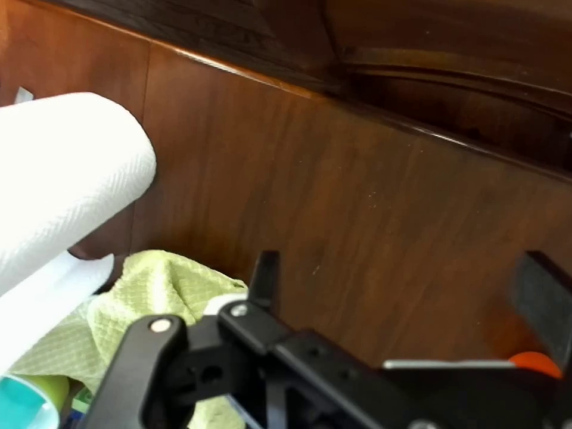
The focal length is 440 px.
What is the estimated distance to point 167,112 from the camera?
0.457 metres

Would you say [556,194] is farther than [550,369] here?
No

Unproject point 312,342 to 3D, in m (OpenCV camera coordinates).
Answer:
(0.006, 0.028, 0.094)

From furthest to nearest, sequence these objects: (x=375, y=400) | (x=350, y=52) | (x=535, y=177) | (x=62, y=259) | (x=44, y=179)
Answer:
1. (x=62, y=259)
2. (x=535, y=177)
3. (x=44, y=179)
4. (x=350, y=52)
5. (x=375, y=400)

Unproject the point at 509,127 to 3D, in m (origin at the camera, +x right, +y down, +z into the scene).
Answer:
(0.451, -0.177, 0.855)

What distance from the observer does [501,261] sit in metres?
0.456

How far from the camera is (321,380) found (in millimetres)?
82

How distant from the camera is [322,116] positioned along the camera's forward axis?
1.403ft

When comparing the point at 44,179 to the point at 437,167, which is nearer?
the point at 44,179

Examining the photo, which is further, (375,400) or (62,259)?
(62,259)

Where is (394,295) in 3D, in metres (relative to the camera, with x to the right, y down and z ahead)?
(0.126, 0.094, 0.499)

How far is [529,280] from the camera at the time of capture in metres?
0.143

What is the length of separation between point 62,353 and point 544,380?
0.618m

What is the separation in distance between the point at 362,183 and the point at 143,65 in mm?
246

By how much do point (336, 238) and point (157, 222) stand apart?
0.207m

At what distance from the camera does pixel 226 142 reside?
0.459 metres

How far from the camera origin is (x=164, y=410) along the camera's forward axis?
0.298 ft

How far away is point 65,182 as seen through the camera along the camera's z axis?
35.5 centimetres

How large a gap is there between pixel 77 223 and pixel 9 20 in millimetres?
234

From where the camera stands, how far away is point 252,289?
0.422ft

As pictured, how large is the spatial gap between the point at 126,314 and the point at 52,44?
293 millimetres

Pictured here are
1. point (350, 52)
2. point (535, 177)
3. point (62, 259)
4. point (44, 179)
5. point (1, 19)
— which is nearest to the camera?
point (350, 52)

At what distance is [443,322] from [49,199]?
0.419 metres
